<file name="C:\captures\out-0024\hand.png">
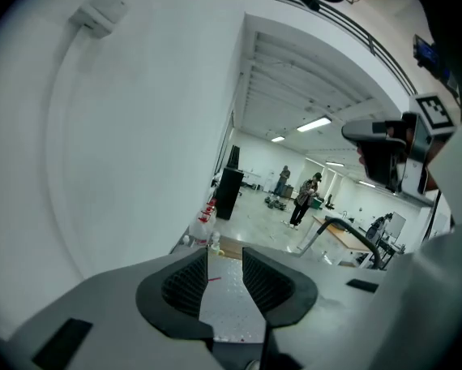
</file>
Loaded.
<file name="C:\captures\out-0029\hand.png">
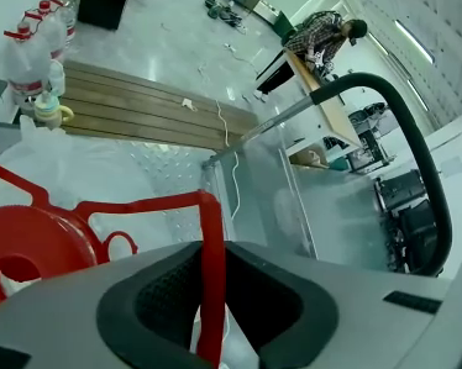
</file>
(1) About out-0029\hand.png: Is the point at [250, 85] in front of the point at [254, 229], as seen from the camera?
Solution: no
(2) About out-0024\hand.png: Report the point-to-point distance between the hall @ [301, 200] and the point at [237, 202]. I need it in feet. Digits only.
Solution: 6.0
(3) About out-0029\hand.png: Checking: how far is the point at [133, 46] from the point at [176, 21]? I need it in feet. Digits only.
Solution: 3.5
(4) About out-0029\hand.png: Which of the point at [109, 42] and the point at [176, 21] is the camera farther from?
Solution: point at [176, 21]
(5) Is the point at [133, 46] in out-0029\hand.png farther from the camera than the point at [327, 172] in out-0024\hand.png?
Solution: no
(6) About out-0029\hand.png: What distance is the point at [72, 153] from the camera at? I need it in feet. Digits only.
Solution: 1.5
